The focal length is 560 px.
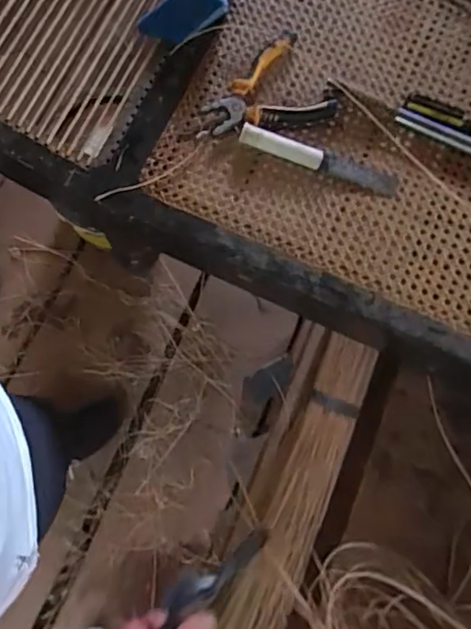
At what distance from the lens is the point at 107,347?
1294mm

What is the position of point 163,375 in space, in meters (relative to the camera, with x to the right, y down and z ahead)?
(-0.177, 0.131, 1.314)

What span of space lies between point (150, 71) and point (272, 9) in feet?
0.591

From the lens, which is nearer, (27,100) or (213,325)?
(27,100)

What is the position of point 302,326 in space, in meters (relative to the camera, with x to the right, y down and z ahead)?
(0.141, 0.015, 1.291)

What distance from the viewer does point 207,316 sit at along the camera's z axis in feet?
4.403

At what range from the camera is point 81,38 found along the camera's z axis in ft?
1.997

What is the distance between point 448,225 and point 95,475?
92.6 cm

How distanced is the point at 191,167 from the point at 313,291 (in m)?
0.194

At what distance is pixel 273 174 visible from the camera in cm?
62.5

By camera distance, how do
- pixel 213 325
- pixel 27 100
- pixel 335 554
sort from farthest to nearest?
pixel 213 325
pixel 335 554
pixel 27 100

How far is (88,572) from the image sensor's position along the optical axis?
1.235 m

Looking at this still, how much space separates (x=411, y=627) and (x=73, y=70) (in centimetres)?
72.4

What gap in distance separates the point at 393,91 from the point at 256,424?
0.867 meters

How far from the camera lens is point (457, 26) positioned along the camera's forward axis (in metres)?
0.677

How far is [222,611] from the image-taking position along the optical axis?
3.965ft

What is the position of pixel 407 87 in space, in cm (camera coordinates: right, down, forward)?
(20.1, -27.6, 66.3)

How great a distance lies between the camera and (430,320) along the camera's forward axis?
62.1cm

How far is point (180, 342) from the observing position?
1328 millimetres

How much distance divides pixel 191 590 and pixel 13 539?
0.196 meters

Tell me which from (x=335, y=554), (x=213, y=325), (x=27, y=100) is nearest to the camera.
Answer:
(x=27, y=100)

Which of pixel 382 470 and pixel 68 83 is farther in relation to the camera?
pixel 382 470
